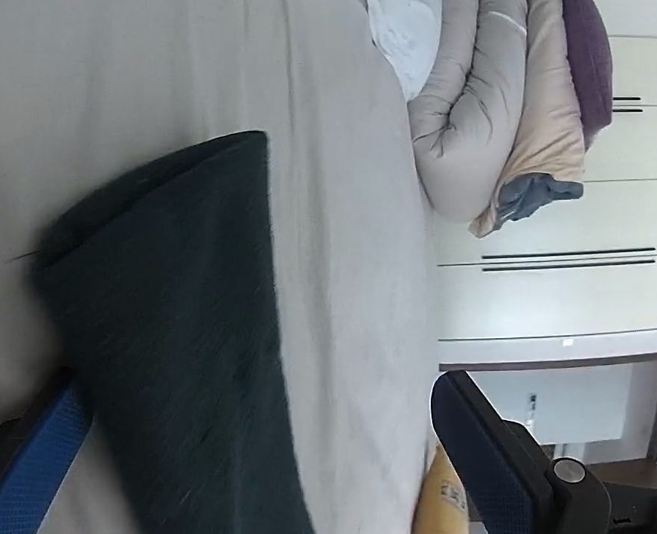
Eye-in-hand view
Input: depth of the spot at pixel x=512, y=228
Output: 220 centimetres
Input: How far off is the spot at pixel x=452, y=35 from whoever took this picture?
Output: 95 centimetres
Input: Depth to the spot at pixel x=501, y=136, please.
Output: 95 centimetres
